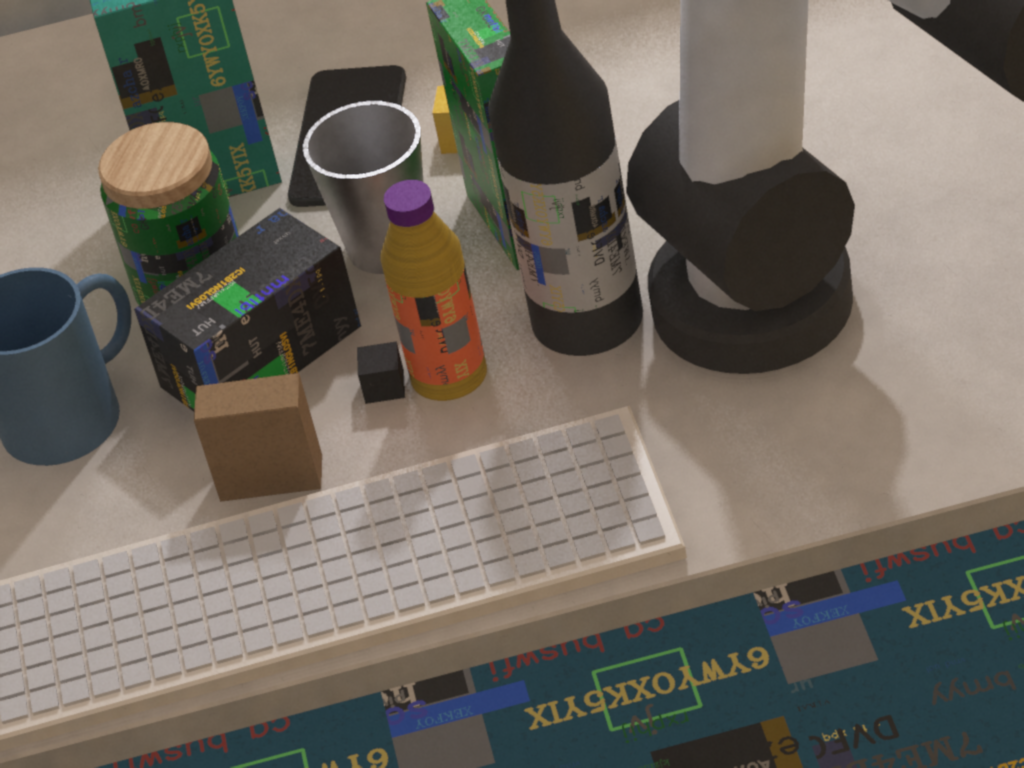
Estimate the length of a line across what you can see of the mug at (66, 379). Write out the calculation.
True size ~ 12.4 cm
Endpoints: (66, 275), (66, 462)
Size in the image = 462 - 275 = 187 px
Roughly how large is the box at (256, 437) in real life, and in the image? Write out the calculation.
True size ~ 7.2 cm
Endpoints: (202, 445), (315, 430)
Size in the image = sqrt((315 - 202)**2 + (445 - 430)**2) = 114 px
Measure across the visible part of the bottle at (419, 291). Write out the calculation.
True size ~ 5.2 cm
Endpoints: (390, 299), (468, 280)
Size in the image = sqrt((468 - 390)**2 + (299 - 280)**2) = 80 px
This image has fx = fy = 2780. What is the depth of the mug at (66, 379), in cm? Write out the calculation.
Distance from the camera = focal length * true size / size in the image = 2780 * 12.4 / 187 = 184.3 cm
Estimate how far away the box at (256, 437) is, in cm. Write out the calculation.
Distance from the camera = focal length * true size / size in the image = 2780 * 7.2 / 114 = 175.6 cm
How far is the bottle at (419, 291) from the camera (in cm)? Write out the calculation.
Distance from the camera = focal length * true size / size in the image = 2780 * 5.2 / 80 = 180.7 cm
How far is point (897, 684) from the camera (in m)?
2.701
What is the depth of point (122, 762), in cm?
277.8
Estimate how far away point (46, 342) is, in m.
1.776
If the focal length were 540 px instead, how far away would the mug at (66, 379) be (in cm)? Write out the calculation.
Distance from the camera = focal length * true size / size in the image = 540 * 12.4 / 187 = 35.8 cm
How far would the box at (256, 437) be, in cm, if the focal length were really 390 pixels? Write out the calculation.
Distance from the camera = focal length * true size / size in the image = 390 * 7.2 / 114 = 24.6 cm
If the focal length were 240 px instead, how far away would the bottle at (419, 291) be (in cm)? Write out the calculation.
Distance from the camera = focal length * true size / size in the image = 240 * 5.2 / 80 = 15.6 cm
